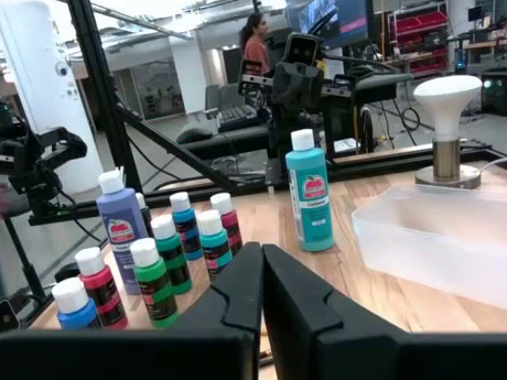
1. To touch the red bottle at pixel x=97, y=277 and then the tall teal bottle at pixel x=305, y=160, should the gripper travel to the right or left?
Right.
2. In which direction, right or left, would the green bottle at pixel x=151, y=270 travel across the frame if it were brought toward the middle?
Right.
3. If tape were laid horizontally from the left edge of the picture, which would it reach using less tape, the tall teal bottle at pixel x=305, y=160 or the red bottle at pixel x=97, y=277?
The red bottle.
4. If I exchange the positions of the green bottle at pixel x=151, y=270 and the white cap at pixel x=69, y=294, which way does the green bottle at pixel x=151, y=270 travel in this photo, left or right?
Left.
